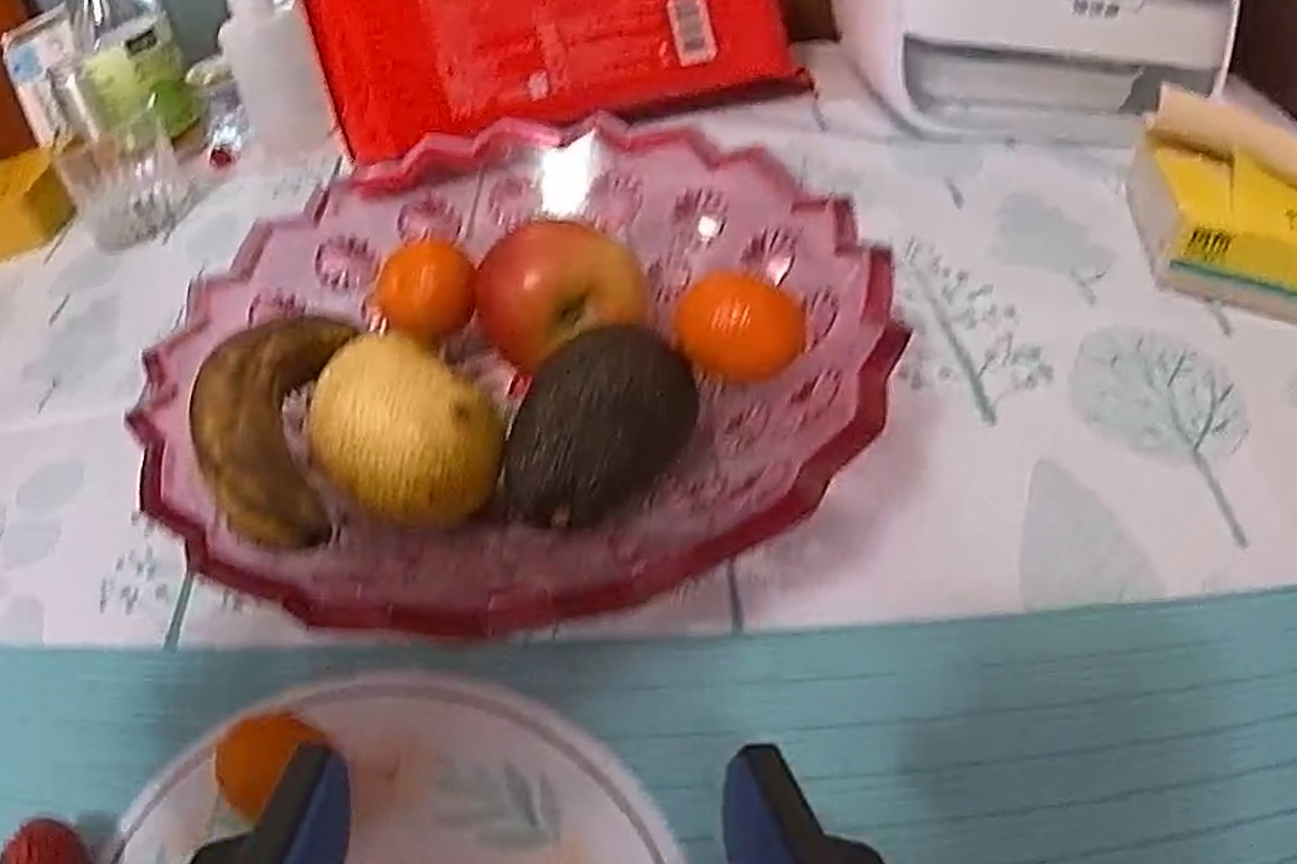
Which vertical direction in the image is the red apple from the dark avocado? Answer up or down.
up
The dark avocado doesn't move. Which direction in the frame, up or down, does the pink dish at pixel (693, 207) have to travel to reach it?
down
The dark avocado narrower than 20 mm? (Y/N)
N
